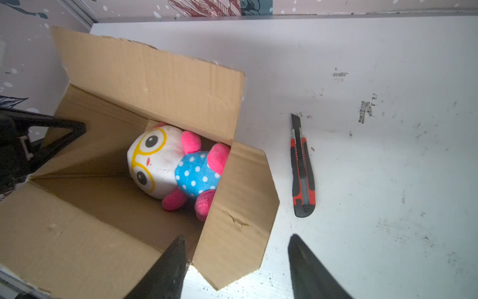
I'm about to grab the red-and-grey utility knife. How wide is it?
About 3.5 centimeters
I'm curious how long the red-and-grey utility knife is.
About 18.3 centimeters
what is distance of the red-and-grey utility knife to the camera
About 31.4 centimeters
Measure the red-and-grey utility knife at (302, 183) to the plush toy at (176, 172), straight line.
About 22.5 centimeters
